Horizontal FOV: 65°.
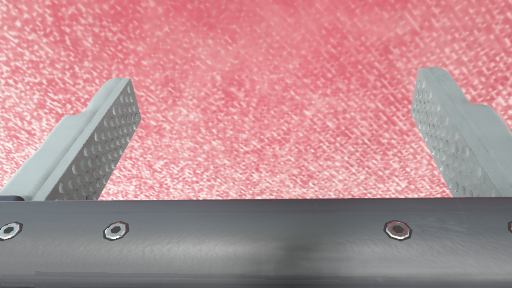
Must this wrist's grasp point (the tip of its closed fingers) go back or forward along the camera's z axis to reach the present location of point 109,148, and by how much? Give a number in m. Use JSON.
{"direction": "back", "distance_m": 0.022}

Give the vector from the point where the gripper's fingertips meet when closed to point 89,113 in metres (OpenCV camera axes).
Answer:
(-0.063, 0.009, -0.026)

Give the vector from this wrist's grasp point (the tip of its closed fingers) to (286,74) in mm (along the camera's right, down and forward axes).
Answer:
(18, -36, 164)

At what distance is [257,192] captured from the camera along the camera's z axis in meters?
0.427

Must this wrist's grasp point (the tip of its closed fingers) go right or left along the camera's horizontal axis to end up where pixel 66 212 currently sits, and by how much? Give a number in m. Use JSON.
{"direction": "left", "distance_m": 0.043}

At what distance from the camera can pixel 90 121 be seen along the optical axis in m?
0.134

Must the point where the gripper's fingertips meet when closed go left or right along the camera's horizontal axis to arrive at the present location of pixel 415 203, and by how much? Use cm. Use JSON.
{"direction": "right", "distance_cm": 2.3}

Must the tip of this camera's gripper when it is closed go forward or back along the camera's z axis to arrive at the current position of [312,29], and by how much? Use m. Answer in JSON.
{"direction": "forward", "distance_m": 0.136}

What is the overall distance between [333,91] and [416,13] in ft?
0.278

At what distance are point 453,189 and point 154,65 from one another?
0.868 ft

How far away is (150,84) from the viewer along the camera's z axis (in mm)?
343

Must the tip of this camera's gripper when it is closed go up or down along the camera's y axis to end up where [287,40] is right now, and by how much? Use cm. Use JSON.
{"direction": "up", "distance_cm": 5.9}

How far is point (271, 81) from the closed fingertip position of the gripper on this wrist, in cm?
17.2

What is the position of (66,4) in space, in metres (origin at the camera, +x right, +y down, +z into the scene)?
(-0.140, -0.103, 0.299)

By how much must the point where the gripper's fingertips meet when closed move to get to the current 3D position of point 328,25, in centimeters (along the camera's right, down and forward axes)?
(4.7, -6.7, 13.3)

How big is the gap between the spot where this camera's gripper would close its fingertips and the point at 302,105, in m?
0.187

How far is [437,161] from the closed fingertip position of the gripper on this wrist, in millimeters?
66

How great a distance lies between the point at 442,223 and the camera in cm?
7.1

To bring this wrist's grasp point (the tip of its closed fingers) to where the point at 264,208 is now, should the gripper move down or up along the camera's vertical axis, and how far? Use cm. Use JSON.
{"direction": "down", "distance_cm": 3.2}

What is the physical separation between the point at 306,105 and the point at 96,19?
17.9cm
